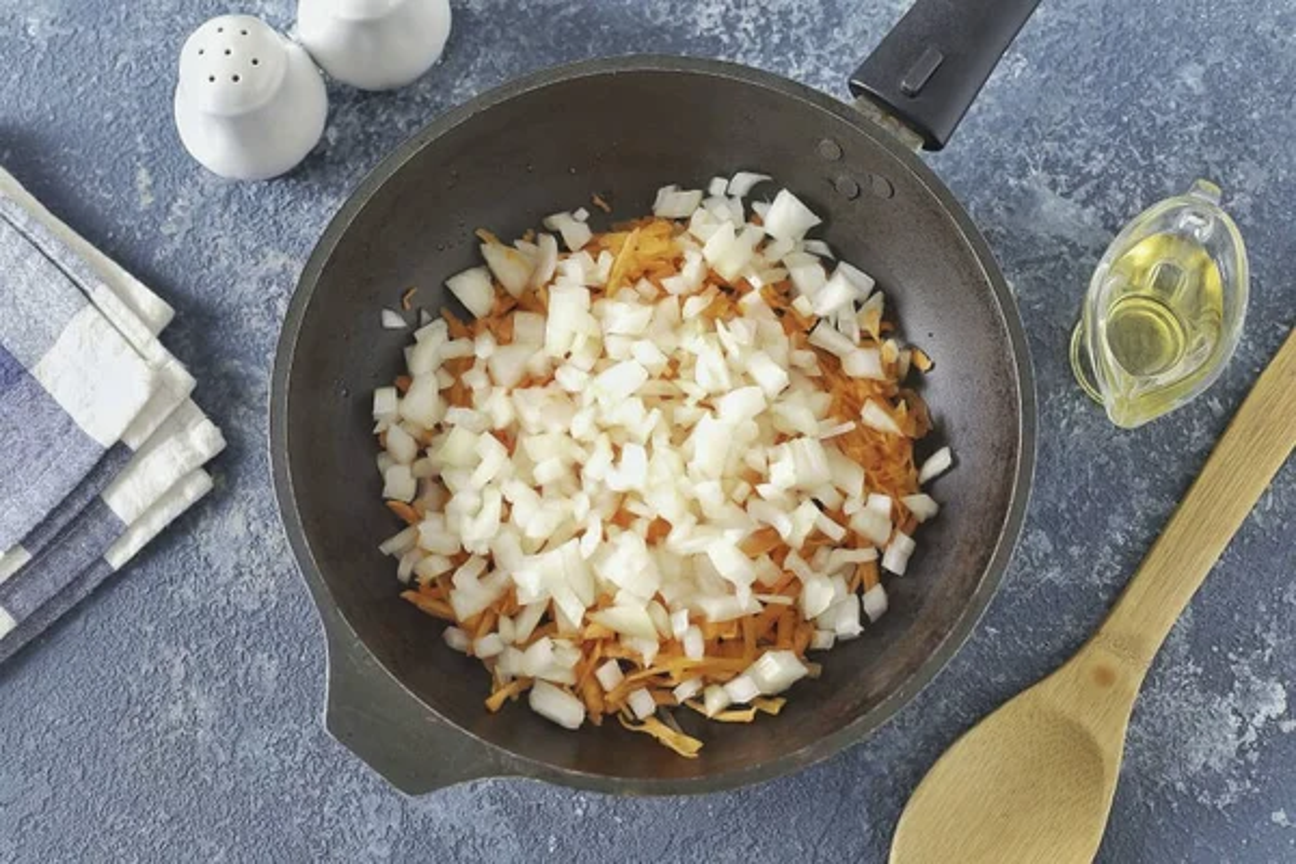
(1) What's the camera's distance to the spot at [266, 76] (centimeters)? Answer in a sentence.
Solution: The distance from the camera to the spot at [266, 76] is 74.0 centimetres.
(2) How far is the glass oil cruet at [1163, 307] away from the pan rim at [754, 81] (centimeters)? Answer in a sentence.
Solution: The straight-line distance between the glass oil cruet at [1163, 307] and the pan rim at [754, 81] is 16.9 centimetres.
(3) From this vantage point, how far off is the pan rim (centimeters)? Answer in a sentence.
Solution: Relative to the camera, the pan rim sits at a depth of 72.1 centimetres.
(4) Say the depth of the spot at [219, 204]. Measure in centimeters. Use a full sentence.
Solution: The distance from the camera to the spot at [219, 204] comes out to 78.6 centimetres.
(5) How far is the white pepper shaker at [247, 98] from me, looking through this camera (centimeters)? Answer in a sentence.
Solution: Along the camera's viewing axis, the white pepper shaker at [247, 98] is 73.9 centimetres out.
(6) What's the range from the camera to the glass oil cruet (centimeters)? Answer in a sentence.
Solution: Looking through the camera, the glass oil cruet is about 76.5 centimetres away.
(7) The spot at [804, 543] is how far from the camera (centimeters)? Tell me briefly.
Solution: The camera depth at the spot at [804, 543] is 73.5 centimetres.
